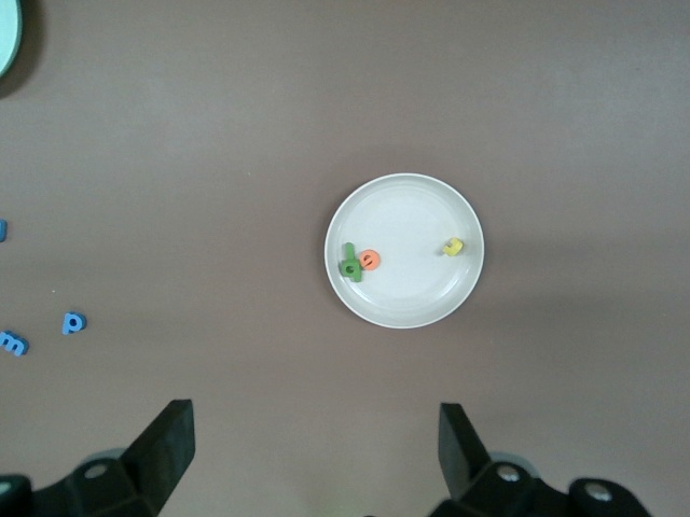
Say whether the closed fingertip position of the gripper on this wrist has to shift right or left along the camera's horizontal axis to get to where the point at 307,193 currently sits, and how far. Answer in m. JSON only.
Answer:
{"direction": "left", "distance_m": 0.040}

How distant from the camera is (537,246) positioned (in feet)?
1.761

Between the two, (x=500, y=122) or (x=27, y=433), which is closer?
(x=500, y=122)

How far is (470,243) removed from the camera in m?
0.525

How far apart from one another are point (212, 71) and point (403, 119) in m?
0.237

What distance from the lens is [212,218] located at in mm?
541

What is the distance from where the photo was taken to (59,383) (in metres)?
0.605

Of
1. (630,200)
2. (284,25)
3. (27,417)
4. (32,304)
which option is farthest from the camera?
(27,417)

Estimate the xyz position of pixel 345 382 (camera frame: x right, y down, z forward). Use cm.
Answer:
(-0.3, 17.4, 59.2)

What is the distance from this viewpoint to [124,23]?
1.608 ft

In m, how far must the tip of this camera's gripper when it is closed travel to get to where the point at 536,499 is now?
0.086

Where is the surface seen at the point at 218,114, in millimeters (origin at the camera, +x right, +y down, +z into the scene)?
(-159, -179, 511)

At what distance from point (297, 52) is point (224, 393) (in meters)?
0.469

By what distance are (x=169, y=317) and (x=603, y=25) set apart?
652 mm

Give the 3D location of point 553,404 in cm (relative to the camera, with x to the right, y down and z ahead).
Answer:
(29.3, 20.6, 59.0)

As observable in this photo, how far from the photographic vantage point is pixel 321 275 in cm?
55.5

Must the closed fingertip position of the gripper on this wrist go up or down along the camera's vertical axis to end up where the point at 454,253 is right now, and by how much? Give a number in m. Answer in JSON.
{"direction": "up", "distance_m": 0.068}

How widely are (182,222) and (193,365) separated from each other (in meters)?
0.206

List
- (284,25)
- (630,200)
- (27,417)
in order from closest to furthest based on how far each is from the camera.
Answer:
(284,25) < (630,200) < (27,417)

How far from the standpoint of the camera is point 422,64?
49.1cm

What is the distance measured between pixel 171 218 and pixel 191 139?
0.105 m

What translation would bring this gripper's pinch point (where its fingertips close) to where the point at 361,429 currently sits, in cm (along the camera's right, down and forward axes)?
(3.1, 18.8, 44.5)

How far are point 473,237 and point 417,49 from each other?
23.5 cm

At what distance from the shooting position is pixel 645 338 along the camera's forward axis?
0.562 metres

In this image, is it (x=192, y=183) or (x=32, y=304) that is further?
(x=32, y=304)

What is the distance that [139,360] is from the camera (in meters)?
0.593

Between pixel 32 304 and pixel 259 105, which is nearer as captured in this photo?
pixel 259 105
